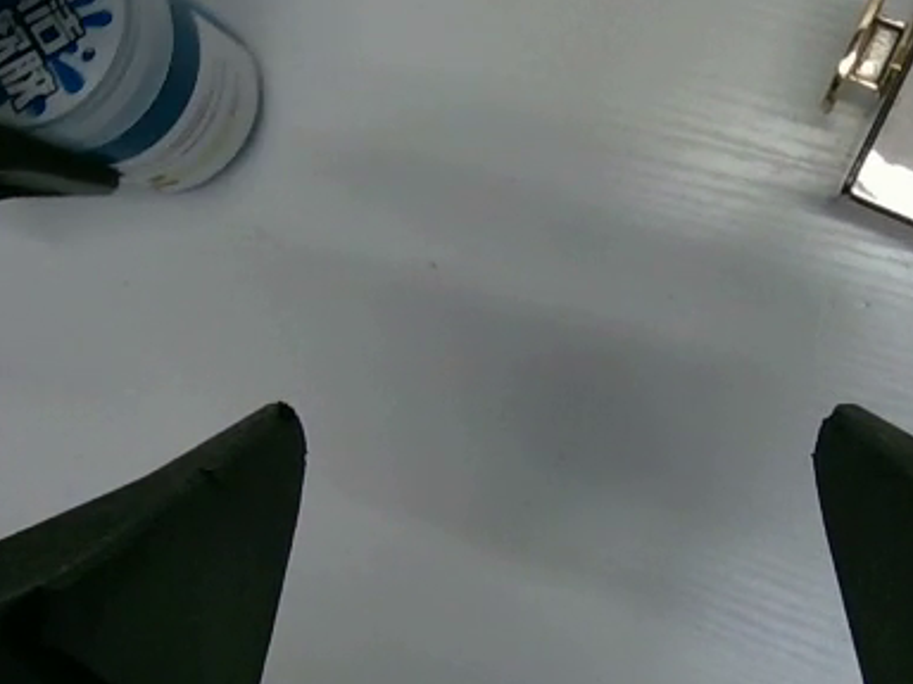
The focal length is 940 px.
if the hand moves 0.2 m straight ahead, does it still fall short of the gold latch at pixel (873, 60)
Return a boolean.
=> false
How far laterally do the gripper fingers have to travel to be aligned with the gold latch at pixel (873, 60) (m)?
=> 0.083 m to the right
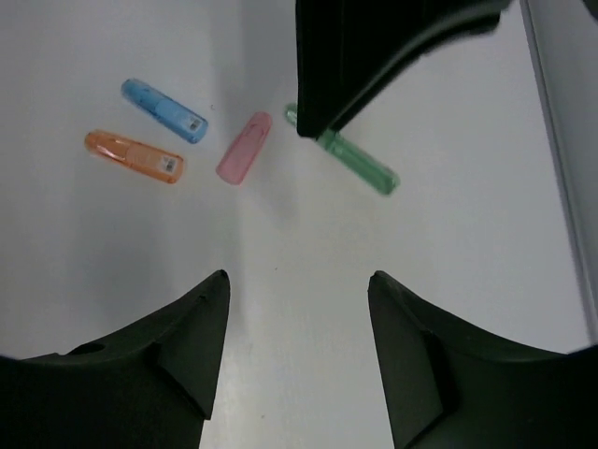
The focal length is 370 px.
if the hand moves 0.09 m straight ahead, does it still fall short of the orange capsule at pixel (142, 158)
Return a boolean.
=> true
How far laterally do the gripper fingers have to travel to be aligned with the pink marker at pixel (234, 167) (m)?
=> 0.065 m to the left
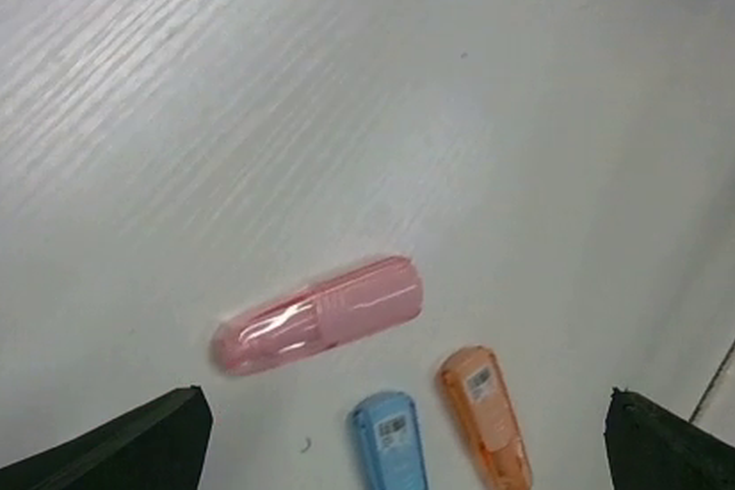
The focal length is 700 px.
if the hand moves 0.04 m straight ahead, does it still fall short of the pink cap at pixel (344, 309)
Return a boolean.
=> true
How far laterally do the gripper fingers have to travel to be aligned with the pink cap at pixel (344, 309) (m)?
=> 0.027 m to the left
